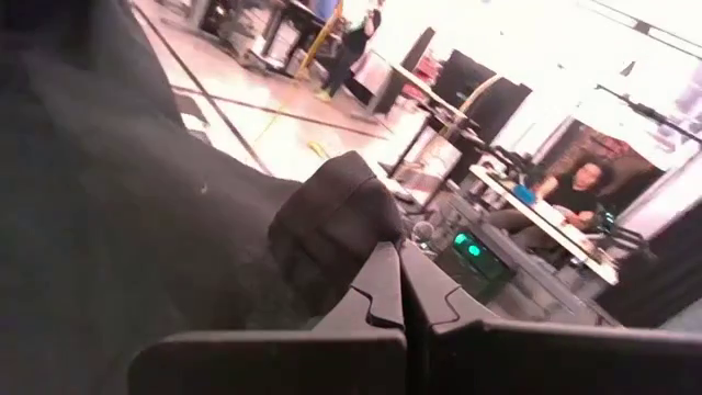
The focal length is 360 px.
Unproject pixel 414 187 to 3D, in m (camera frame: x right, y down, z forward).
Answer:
(0.647, -0.132, 3.820)

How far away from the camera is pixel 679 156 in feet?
10.13

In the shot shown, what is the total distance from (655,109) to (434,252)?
2391mm

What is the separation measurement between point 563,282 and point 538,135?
5.064 ft

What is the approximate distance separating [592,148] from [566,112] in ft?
1.43

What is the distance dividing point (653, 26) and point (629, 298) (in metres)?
2.50

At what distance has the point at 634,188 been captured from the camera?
3168mm

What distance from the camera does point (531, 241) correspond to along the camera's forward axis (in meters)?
2.92

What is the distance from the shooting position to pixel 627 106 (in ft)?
10.71

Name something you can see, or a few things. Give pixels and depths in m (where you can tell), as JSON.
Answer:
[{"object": "seated person", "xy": [576, 191], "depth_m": 3.343}, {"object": "standing person", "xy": [353, 43]}]

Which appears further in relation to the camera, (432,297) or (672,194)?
(672,194)

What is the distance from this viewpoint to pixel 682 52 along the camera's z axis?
3116mm

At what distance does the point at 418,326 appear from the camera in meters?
0.07

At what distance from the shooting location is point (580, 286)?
2.66 m

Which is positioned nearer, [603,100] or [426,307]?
[426,307]

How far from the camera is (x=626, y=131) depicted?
324.9cm

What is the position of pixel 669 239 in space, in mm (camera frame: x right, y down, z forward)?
(2832, 362, 3156)
